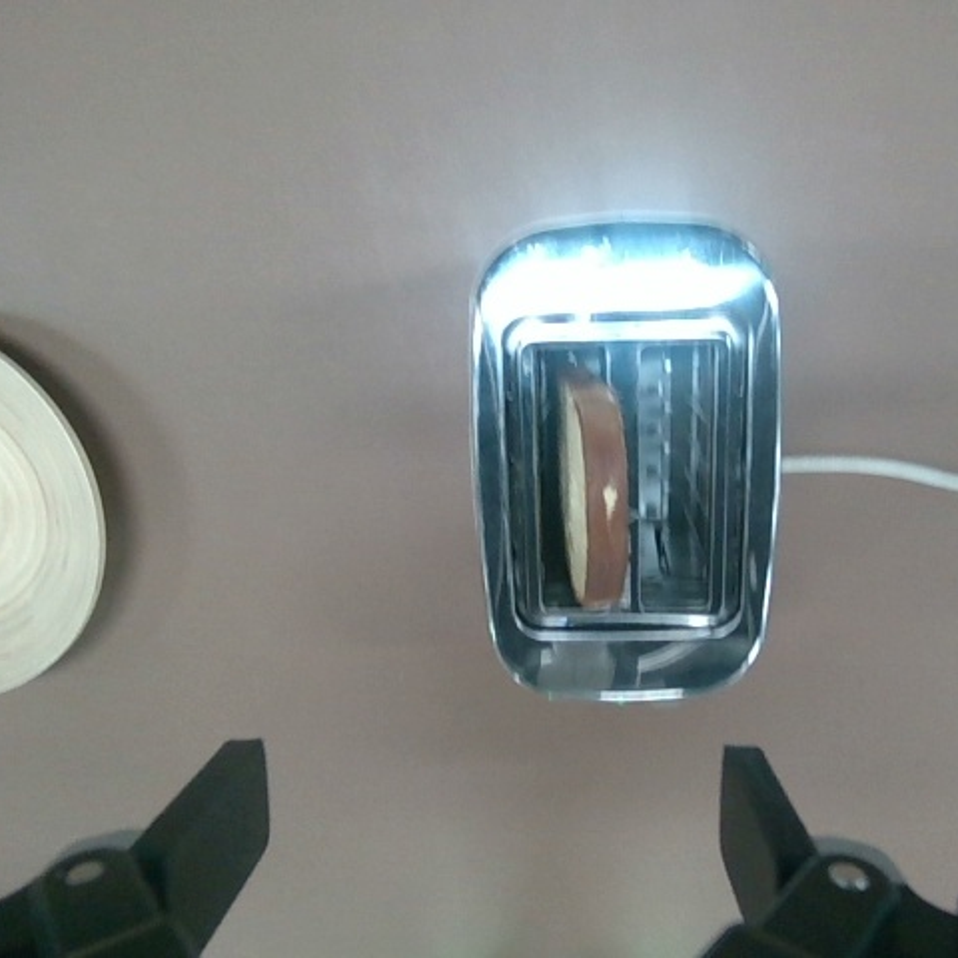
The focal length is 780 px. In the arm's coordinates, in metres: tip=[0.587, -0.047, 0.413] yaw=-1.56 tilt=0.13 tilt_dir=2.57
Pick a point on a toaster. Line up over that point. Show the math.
Toaster: at (625, 338)
Where the gripper would land: (561, 496)
Error right in the picture: about 0.031 m
Error up in the picture: about 0.079 m
Picture right, in the arm's axes = (cos(yaw), sin(yaw)) = (cos(-1.56), sin(-1.56)) = (0.011, -1.000)
Picture up, in the arm's axes = (-sin(yaw), cos(yaw)) = (1.000, 0.011)
Move = error right * picture right + error up * picture up = 0.031 * (0.011, -1.000) + 0.079 * (1.000, 0.011) = (0.079, -0.030) m
Target = tip + move = (0.587, -0.047) + (0.079, -0.030) = (0.666, -0.077) m
Distance to move = sqrt(0.079^2 + (-0.030)^2) = 0.085 m
Already lined up (within 0.02 m)? 0.085 >= 0.02, so no
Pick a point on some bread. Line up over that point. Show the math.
Bread: at (591, 454)
Where the gripper would land: (561, 496)
Error right in the picture: about 0.015 m
Error up in the picture: about 0.031 m
Picture right, in the arm's axes = (cos(yaw), sin(yaw)) = (cos(-1.56), sin(-1.56)) = (0.011, -1.000)
Picture up, in the arm's axes = (-sin(yaw), cos(yaw)) = (1.000, 0.011)
Move = error right * picture right + error up * picture up = 0.015 * (0.011, -1.000) + 0.031 * (1.000, 0.011) = (0.031, -0.015) m
Target = tip + move = (0.587, -0.047) + (0.031, -0.015) = (0.618, -0.062) m
Distance to move = sqrt(0.031^2 + (-0.015)^2) = 0.034 m
Already lined up (within 0.02 m)? 0.034 >= 0.02, so no
